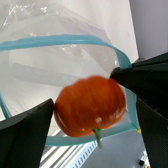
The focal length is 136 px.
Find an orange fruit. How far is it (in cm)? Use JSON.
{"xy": [89, 105], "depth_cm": 12.4}
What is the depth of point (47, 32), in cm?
30.6
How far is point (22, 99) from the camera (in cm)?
27.5
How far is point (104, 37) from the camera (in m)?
0.475
